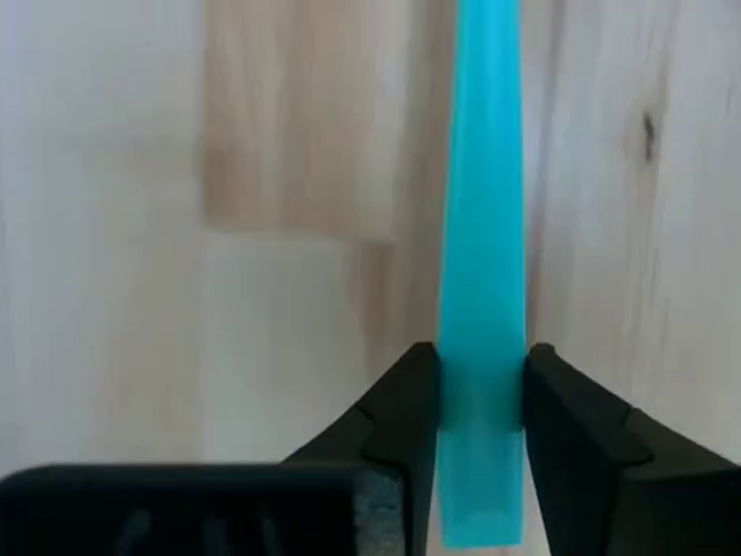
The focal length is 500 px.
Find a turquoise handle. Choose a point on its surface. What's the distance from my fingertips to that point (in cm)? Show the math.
Where the fingertips would meet: at (476, 365), depth ≈ 10.9 cm
Turquoise handle: at (480, 291), depth ≈ 9.8 cm
Forward = object depth - fingertip depth = 9.8 - 10.9 = -1.1 cm
Right of the fingertips ≈ 0.0 cm
Down from the fingertips ≈ -1.6 cm
Straight-line distance = √(forward² + right² + down²) = √((-1.1)² + 0.0² + (-1.6)²) = 1.9 cm
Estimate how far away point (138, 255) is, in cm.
10.7
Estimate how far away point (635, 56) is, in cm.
11.0
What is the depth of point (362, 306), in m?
0.114
